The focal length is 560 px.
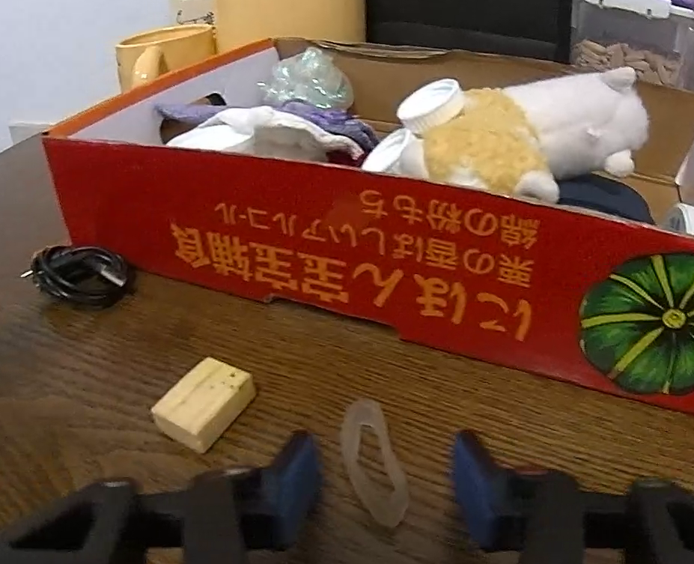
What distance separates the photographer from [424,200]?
0.174 meters

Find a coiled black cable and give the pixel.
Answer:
(82, 276)

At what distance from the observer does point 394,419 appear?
183 millimetres

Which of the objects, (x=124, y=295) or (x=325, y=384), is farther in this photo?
(x=124, y=295)

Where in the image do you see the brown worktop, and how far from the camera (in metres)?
[10,411], 0.190 metres

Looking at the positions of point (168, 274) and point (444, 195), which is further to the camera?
point (168, 274)

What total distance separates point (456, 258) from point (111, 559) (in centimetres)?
14.2

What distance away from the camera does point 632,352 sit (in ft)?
0.556

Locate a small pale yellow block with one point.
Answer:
[204,404]

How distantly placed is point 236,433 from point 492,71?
0.292 meters

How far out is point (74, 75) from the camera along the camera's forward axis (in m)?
0.968

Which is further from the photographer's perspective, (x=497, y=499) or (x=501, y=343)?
(x=501, y=343)

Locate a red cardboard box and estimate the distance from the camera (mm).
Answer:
(421, 291), 196 mm

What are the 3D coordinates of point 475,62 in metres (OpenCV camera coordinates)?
(0.086, -0.151, 0.354)

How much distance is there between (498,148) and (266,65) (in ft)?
0.874

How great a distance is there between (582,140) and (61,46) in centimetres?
107.0

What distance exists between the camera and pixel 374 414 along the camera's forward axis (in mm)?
177

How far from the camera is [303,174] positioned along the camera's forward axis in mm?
188

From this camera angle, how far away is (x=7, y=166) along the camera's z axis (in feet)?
1.433

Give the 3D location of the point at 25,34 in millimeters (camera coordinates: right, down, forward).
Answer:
(-708, -545, 983)

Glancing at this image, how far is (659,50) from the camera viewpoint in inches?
15.33
